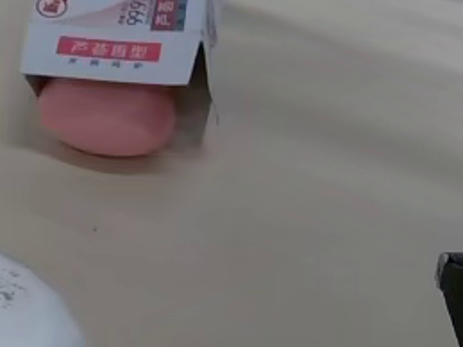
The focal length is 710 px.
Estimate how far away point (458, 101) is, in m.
0.31
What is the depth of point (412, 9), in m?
0.38
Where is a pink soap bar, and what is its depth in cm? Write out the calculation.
Pixel: (109, 120)
Endpoints: (39, 114), (176, 124)
Apparent size = sqrt((176 - 39)**2 + (124 - 114)**2) = 137 px
Actual size ~ 4.5 cm
Depth = focal length * actual size / apparent size = 710 * 4.5 / 137 = 23.3 cm
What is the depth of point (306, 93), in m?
0.30
